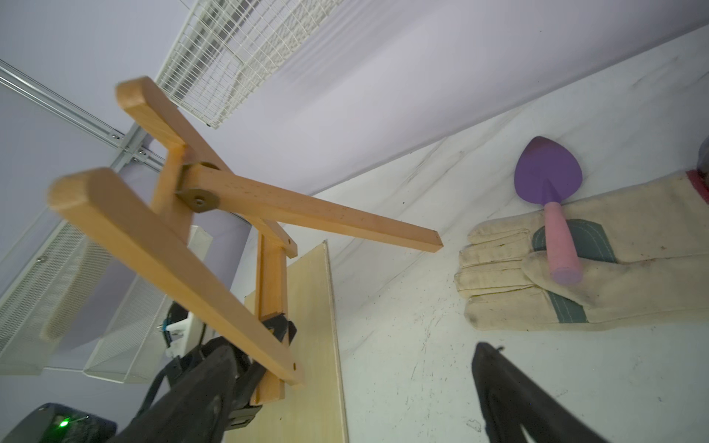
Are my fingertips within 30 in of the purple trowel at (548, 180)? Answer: Yes.
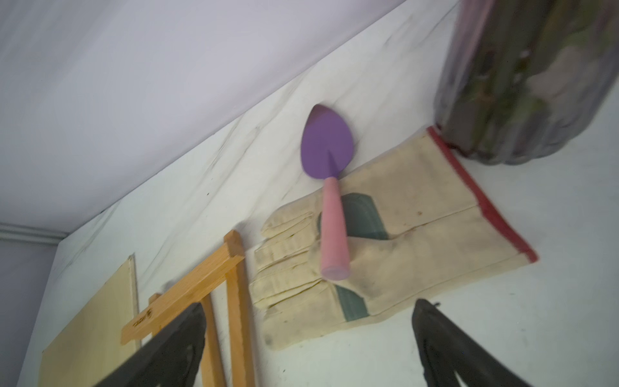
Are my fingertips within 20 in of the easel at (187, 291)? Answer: Yes.
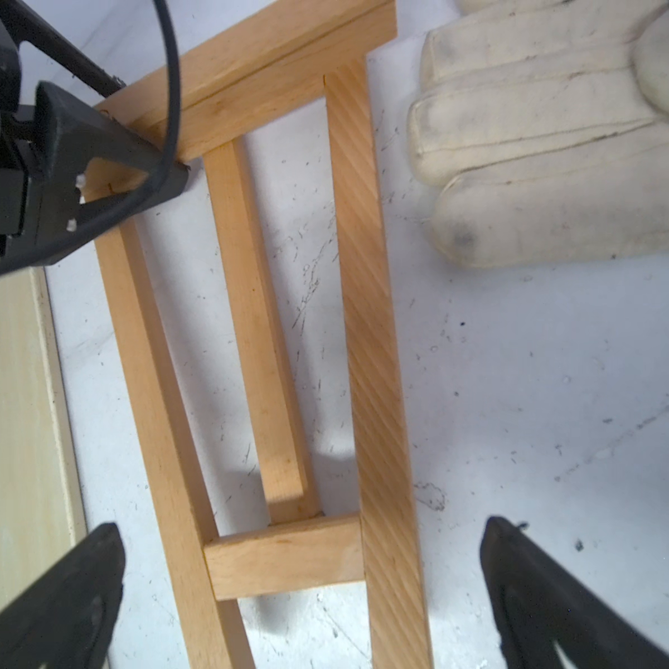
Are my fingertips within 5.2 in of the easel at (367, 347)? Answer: Yes.
